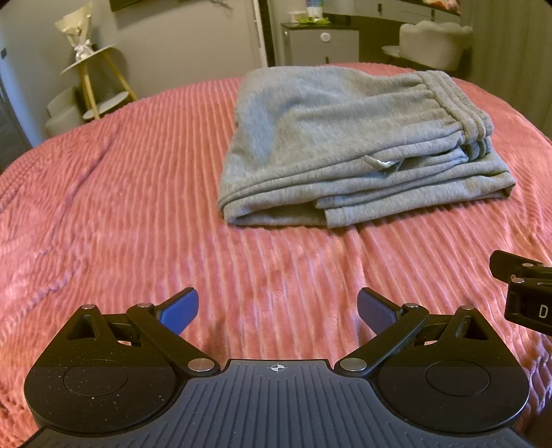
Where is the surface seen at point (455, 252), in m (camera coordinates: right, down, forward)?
(0.181, 0.024, 0.221)

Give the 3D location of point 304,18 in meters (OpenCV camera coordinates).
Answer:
(0.168, -1.436, 1.323)

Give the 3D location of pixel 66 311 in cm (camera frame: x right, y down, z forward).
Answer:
(-24.3, 9.4, 20.6)

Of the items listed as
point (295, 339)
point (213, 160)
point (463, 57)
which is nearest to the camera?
point (295, 339)

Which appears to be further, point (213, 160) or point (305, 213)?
point (213, 160)

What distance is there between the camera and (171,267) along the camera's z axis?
0.773 feet

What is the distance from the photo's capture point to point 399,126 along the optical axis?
26.8 cm

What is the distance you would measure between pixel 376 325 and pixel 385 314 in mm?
13

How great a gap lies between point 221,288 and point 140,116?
49.1cm

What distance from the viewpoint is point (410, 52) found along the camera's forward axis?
45.37 inches

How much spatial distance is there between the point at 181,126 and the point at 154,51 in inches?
71.78

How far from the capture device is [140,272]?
23.5cm

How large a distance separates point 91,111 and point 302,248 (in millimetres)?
2159

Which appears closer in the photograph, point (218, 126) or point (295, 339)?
point (295, 339)

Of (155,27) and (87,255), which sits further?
(155,27)

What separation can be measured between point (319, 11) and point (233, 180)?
1834 millimetres

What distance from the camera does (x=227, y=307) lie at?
8.16 inches

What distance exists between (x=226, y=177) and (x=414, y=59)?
160.8 cm

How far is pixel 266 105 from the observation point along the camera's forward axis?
11.64 inches

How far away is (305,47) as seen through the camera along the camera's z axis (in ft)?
4.23

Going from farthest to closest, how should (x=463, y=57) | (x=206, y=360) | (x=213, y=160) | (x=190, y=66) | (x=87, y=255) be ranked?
1. (x=190, y=66)
2. (x=463, y=57)
3. (x=213, y=160)
4. (x=87, y=255)
5. (x=206, y=360)

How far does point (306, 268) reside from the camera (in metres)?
0.23

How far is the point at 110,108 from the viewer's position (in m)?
1.51
